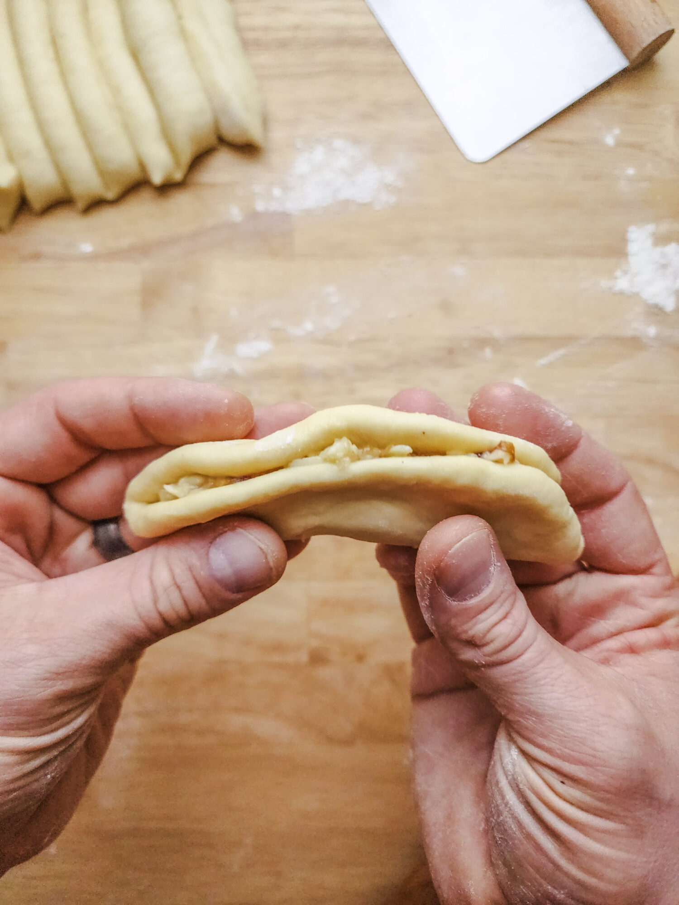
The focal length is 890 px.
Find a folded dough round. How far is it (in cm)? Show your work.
Pixel: (366, 481)
Endpoints: (135, 478), (562, 492)
Size in pixels = sqrt((562 - 135)**2 + (492 - 478)**2) = 427 px
Physical size ~ 11.5 cm
Depth = focal length * physical size / size in pixels = 890 * 11.5 / 427 = 24.0 cm
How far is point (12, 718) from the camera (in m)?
0.243
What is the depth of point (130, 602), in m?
0.244
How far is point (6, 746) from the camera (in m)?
0.245
